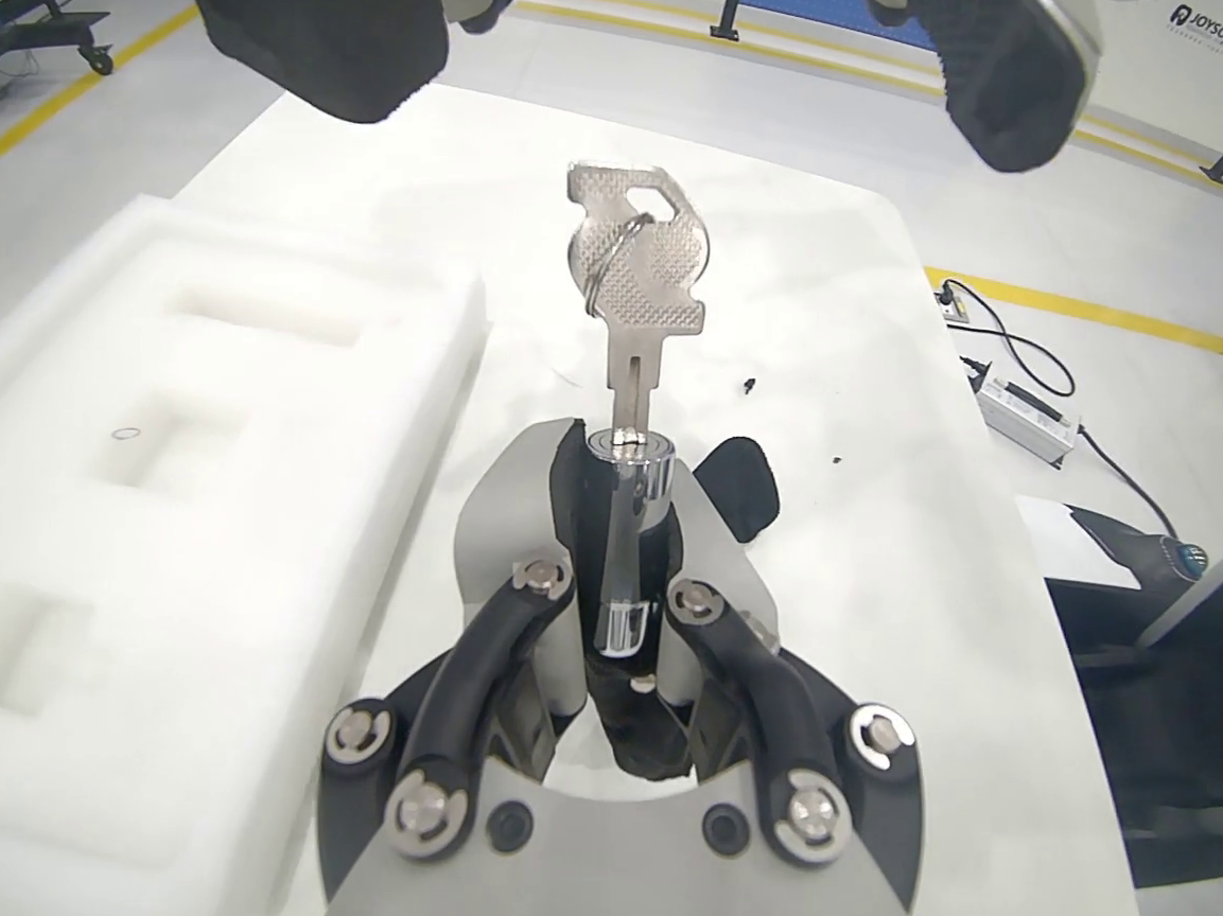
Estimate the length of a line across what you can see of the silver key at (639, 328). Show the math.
True size ≈ 5.6 cm
Edges: (637, 170), (641, 440)
Size in pixels = √((641 − 637)² + (440 − 170)²) = 270 px
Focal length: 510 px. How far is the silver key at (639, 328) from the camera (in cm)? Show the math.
Distance = focal length × true size / size in pixels = 510 × 5.6 / 270 = 10.6 cm
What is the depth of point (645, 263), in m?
0.10
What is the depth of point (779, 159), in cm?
176.8
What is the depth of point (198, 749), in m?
0.15
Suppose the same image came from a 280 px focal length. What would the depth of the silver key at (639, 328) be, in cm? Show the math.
Distance = focal length × true size / size in pixels = 280 × 5.6 / 270 = 5.8 cm
